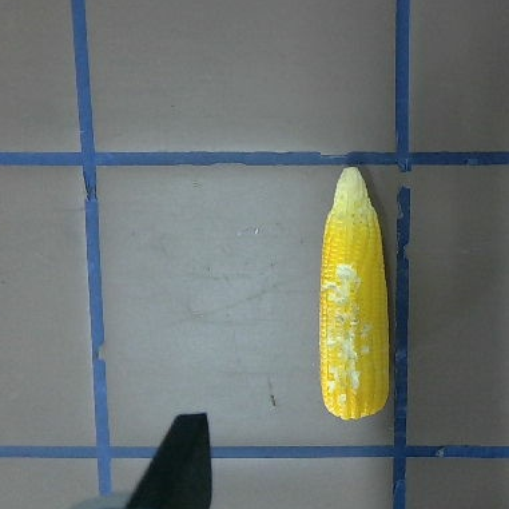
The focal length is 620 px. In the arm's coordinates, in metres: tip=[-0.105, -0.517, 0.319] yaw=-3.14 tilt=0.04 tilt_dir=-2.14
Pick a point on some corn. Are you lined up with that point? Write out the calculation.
Corn: at (352, 322)
Going straight down, the gripper lands at: (358, 251)
Error right in the picture ~ -0.006 m
Error up in the picture ~ -0.050 m
Picture right, in the arm's axes = (cos(yaw), sin(yaw)) = (cos(-3.14), sin(-3.14)) = (-1.000, -0.002)
Picture up, in the arm's axes = (-sin(yaw), cos(yaw)) = (0.002, -1.000)
Move = error right * picture right + error up * picture up = -0.006 * (-1.000, -0.002) + (-0.050) * (0.002, -1.000) = (0.006, 0.050) m
New position = tip + move = (-0.105, -0.517) + (0.006, 0.050) = (-0.099, -0.467) m
Length of the move = sqrt(0.006**2 + 0.050**2) = 0.050 m
Lined up (within 0.02 m)? 0.050 >= 0.02, so no
